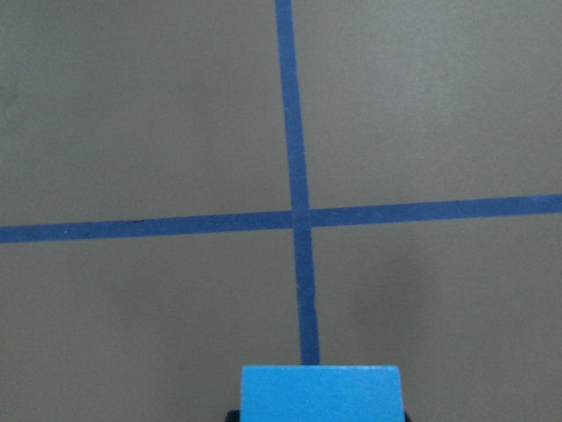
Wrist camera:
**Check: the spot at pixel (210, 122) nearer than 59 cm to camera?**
Yes

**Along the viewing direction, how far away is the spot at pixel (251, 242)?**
22.4 cm

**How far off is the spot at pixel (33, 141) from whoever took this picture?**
24.7 cm

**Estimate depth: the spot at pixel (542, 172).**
21.5 cm

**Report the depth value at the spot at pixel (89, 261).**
23.1 cm

